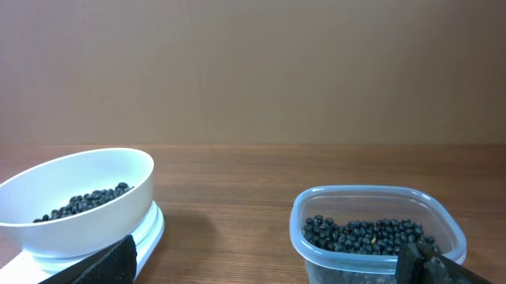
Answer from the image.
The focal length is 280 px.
The lateral and vertical move bringing the gripper in line with the scale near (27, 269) is 26.7 cm left and 16.9 cm down.
To line up with the bowl near (37, 192), the gripper must shift left.
The scale appears at a camera distance of 30.1 cm.
